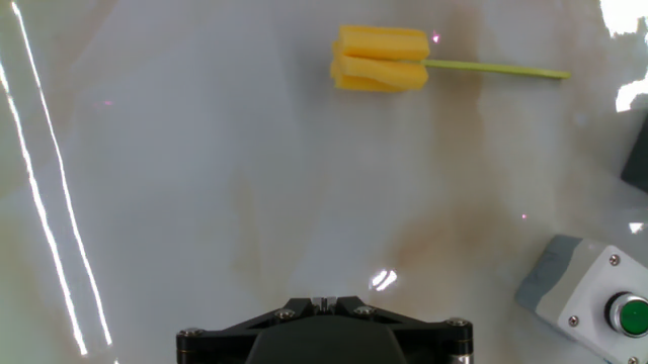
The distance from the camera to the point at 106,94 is 15.0in.
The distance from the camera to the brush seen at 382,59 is 13.9in.
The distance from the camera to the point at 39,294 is 15.0in.
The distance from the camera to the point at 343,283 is 15.3in.
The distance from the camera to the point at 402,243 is 15.4in.
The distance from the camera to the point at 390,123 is 15.4in.
